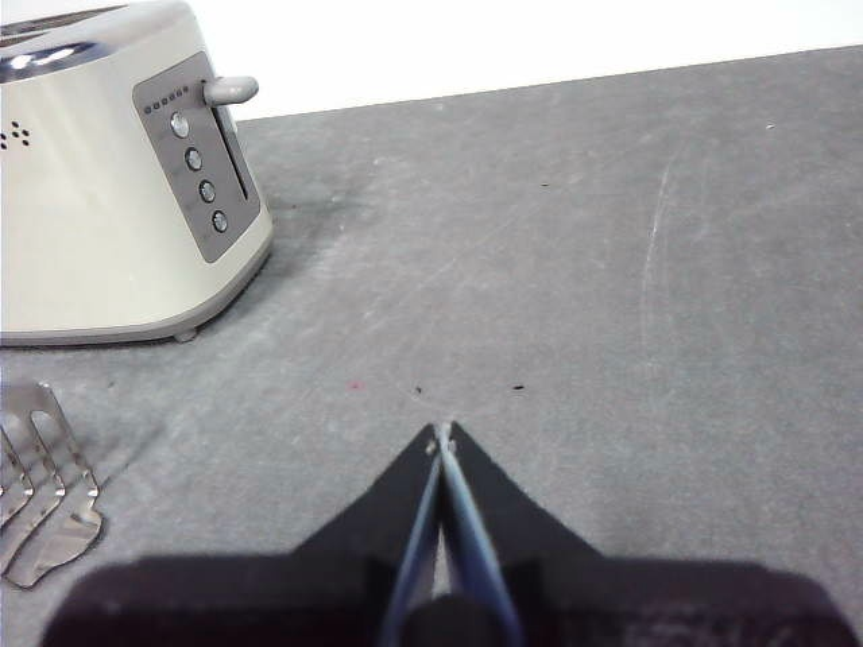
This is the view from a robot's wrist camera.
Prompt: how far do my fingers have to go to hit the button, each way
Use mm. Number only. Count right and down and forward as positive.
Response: [-151, -50, 265]

